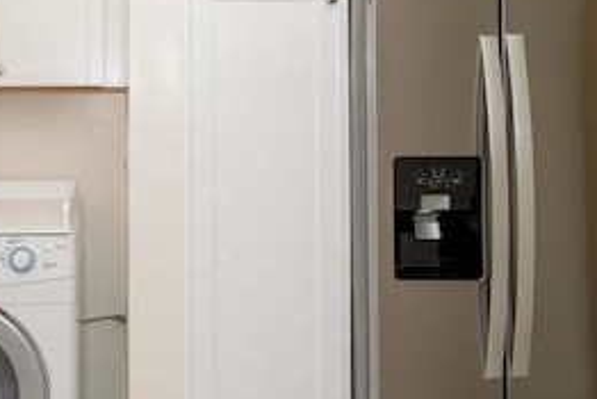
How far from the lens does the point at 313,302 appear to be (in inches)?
96.2

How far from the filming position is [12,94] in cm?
306

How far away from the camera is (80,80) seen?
2.77 meters

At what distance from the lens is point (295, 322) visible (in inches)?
95.8

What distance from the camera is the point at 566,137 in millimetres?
2376

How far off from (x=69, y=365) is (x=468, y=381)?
1.05m

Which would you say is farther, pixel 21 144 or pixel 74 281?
pixel 21 144

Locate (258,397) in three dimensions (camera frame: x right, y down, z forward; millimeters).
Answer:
(-118, 561, 2414)

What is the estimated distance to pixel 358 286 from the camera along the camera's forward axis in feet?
8.03

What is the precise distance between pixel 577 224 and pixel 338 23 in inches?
32.8

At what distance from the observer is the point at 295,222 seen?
7.99ft

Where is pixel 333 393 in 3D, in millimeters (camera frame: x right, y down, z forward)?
(91, 547, 2450)

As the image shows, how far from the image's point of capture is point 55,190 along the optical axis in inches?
117

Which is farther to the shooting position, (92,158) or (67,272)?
(92,158)

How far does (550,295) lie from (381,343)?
456 mm

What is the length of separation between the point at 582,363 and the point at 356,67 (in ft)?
3.22

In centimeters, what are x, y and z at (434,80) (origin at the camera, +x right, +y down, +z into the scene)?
(34, -31, 231)

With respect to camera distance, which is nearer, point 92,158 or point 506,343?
point 506,343

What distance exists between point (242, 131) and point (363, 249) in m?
0.47

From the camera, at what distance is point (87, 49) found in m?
2.77

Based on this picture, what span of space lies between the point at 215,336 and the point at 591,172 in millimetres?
1088
